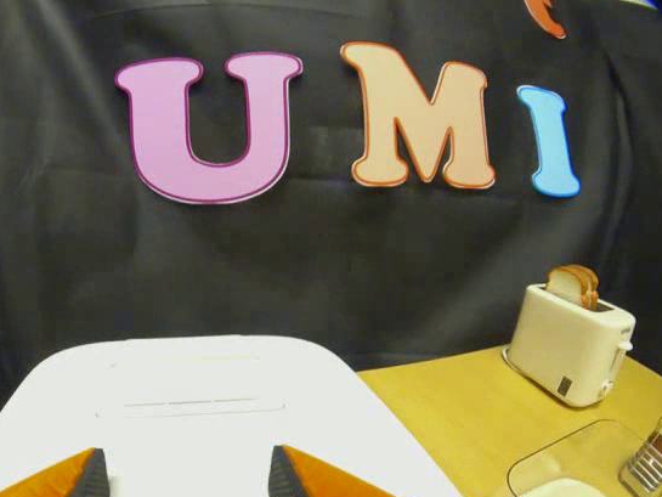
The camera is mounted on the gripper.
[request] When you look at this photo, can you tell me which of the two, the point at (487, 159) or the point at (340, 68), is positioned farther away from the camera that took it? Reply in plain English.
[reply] Of the point at (487, 159) and the point at (340, 68), the one farther from the camera is the point at (487, 159).
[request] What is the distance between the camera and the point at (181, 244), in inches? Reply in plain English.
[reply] As far as I can tell, the point at (181, 244) is 22.3 in from the camera.
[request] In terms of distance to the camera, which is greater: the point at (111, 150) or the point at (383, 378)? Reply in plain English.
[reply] Between the point at (111, 150) and the point at (383, 378), the object deeper in the scene is the point at (383, 378).
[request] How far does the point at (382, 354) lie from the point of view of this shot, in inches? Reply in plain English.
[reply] From the lens, the point at (382, 354) is about 28.4 in away.
